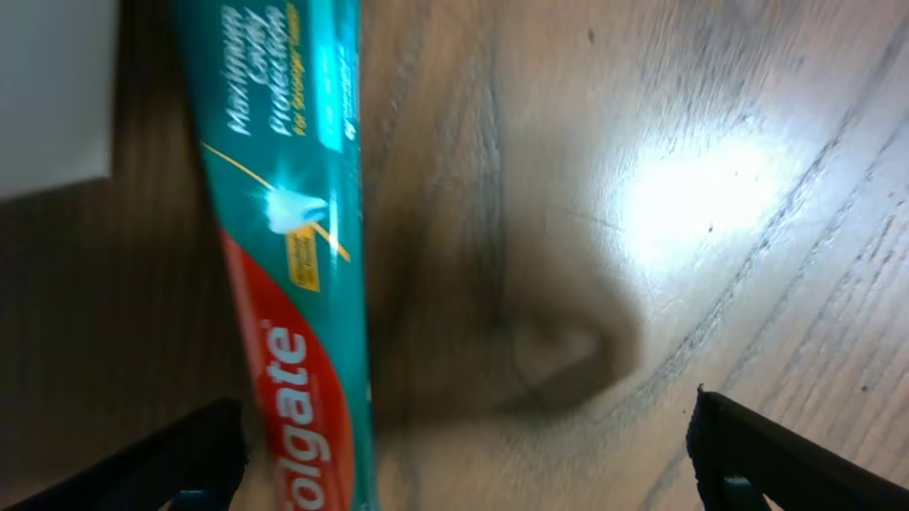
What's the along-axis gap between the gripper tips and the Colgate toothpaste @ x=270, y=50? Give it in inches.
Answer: 0.4 inches
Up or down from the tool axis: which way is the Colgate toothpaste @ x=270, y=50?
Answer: up
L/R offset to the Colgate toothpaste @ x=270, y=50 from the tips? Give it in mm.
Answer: left: 29 millimetres
